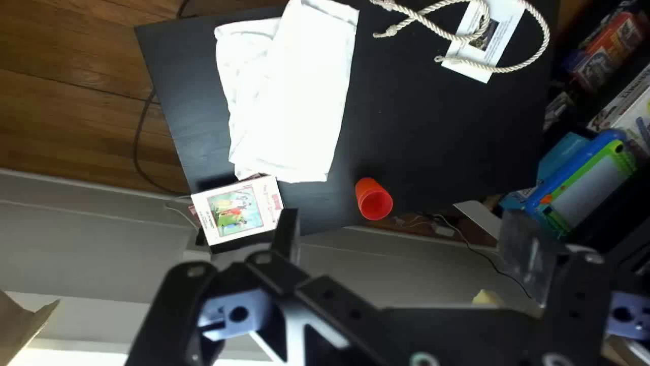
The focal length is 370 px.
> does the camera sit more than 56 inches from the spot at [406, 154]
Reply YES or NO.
NO.
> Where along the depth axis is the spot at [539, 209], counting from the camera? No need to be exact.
That's 44 inches.
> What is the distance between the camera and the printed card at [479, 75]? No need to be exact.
Somewhere near 34 inches.
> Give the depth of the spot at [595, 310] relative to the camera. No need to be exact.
About 3 inches.
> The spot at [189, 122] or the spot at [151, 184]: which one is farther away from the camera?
The spot at [151, 184] is the more distant one.
